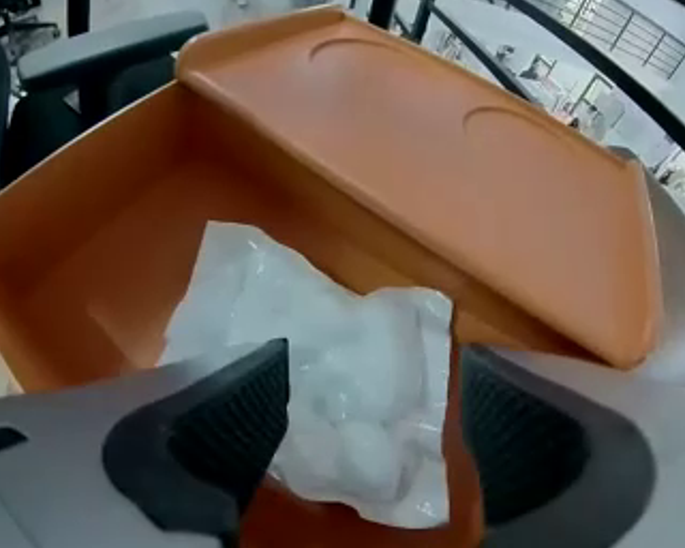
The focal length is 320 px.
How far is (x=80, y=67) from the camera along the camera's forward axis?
0.777ft

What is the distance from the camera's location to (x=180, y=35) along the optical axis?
10.85 inches

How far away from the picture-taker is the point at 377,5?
1.597 ft

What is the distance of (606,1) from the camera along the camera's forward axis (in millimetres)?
2971

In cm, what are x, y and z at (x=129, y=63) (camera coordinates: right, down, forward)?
(-23.7, -21.2, 26.6)

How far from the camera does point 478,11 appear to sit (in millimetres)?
3352

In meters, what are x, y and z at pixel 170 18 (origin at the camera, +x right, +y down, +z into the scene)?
(-0.213, -0.287, 0.280)

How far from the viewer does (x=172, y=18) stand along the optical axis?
281mm

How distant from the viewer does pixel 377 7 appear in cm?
49.1

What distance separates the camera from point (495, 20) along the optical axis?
11.010 ft
